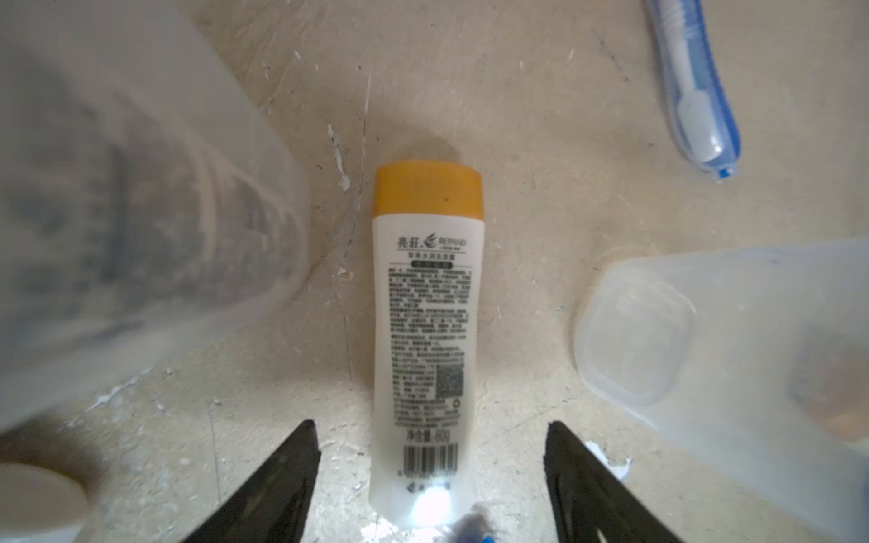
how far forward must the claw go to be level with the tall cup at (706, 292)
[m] Estimated 0.072 m.
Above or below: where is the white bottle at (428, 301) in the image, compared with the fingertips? In the image, the white bottle at (428, 301) is above the fingertips.
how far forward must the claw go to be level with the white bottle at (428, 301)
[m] Estimated 0.027 m.
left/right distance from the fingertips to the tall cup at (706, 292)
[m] 0.140 m to the right.
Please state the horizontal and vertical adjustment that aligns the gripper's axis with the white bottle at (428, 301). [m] It's 0.001 m to the left and 0.031 m up.
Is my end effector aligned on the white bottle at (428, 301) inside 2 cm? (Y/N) N
